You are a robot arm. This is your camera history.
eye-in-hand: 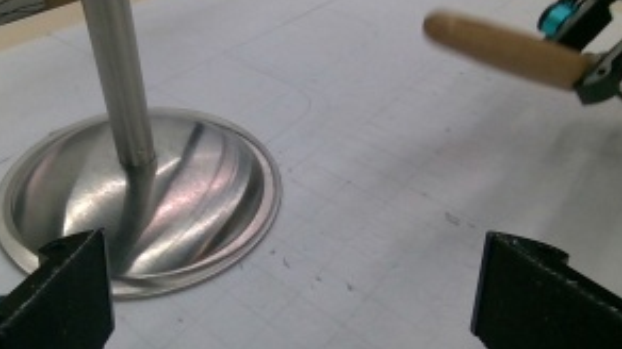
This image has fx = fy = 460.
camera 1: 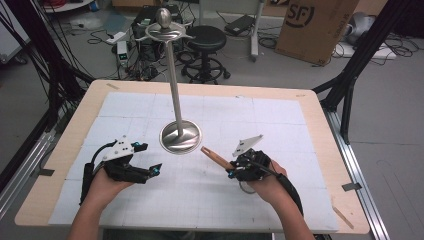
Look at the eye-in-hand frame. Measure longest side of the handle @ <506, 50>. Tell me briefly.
The physical length of the handle @ <506, 50> comes to roughly 8.3 cm.
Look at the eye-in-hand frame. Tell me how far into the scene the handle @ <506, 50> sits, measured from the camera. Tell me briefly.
The distance from the camera to the handle @ <506, 50> is 21.7 cm.
